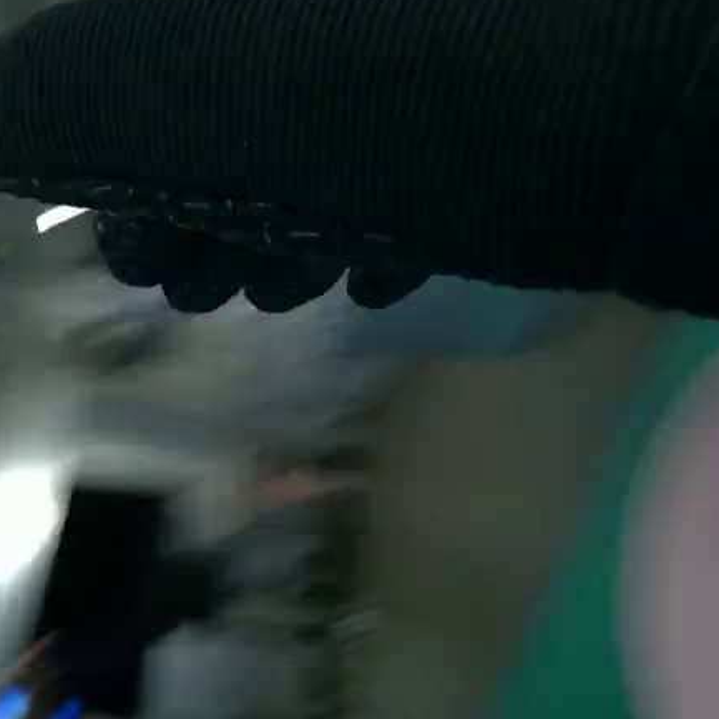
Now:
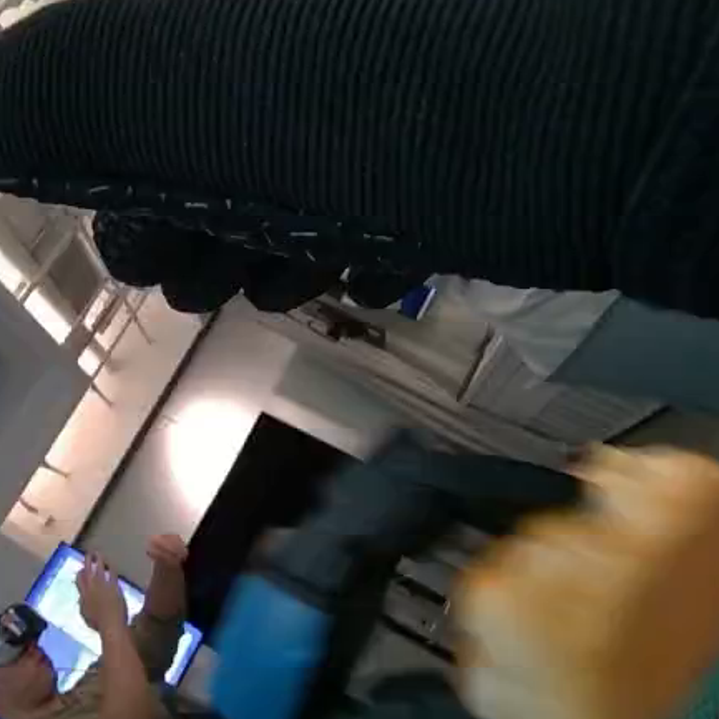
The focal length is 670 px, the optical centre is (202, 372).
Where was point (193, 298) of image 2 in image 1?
on the gripper
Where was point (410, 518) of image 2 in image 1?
moved
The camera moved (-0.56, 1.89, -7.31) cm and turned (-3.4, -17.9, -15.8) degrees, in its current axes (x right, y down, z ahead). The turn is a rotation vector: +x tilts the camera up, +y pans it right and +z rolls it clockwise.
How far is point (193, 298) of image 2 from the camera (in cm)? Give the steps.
Match in image 1: it moves with the camera, so can't triangulate
Depth by eye: about 13.7 cm
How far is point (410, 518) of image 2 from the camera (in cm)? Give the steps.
Match in image 1: it moved, so can't triangulate
Depth by eye: about 19.2 cm
